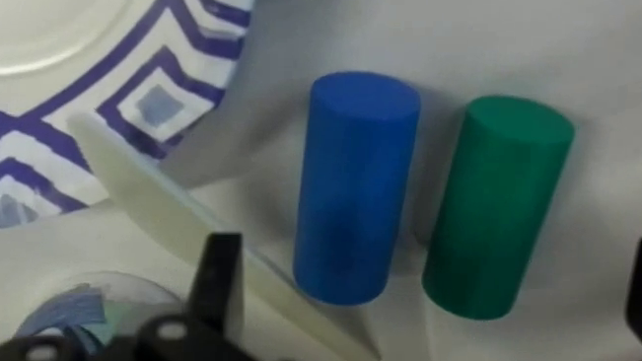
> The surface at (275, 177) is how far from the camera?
It's roughly 22.1 cm from the lens.
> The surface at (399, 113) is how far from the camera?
It's roughly 18.7 cm from the lens.
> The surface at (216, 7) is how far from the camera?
It's roughly 15.7 cm from the lens.
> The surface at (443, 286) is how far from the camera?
It's roughly 21.8 cm from the lens.
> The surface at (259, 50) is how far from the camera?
It's roughly 19.9 cm from the lens.
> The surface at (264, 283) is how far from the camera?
It's roughly 22.1 cm from the lens.
